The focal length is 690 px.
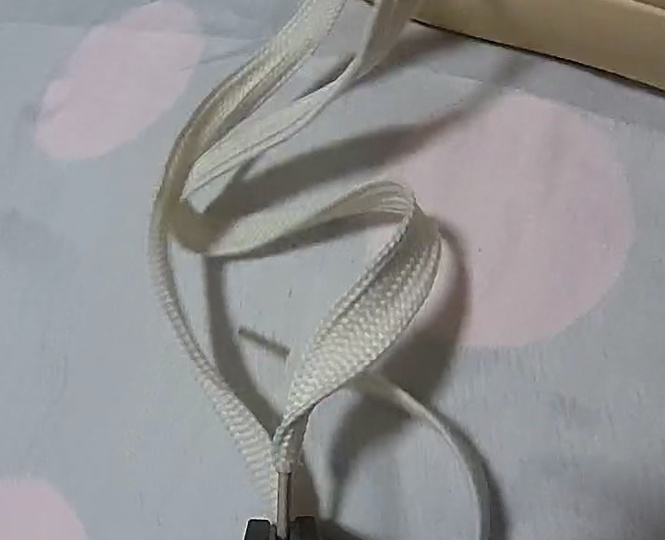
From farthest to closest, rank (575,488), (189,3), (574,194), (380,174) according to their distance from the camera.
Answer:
(189,3)
(380,174)
(574,194)
(575,488)

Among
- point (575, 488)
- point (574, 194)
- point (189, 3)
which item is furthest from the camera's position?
point (189, 3)

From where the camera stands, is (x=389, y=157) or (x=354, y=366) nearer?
(x=354, y=366)

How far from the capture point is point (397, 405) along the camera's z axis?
7.66 inches

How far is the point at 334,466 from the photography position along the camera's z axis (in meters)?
0.19

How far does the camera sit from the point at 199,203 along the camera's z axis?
9.46 inches

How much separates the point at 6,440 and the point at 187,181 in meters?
0.12

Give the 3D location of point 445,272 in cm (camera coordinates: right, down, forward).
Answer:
(3.4, 0.0, 20.6)

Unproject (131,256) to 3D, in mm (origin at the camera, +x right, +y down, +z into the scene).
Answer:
(-73, -6, 247)

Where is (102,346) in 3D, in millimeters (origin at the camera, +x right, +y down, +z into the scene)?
(-82, 26, 237)

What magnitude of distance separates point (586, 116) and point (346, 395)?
117 mm

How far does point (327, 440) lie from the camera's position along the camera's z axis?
7.77 inches

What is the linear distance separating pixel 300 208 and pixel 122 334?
7.7 cm

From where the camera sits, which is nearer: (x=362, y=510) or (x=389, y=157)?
(x=362, y=510)

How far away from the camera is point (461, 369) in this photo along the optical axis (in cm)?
19.4

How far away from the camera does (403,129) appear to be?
0.747 ft

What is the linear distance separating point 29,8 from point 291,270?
0.813 feet

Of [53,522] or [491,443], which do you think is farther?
[53,522]

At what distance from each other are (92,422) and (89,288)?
5.2 cm

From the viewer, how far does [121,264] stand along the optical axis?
24.8 cm

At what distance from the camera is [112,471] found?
21.8cm

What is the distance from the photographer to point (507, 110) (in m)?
0.22

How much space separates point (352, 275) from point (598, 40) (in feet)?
0.35
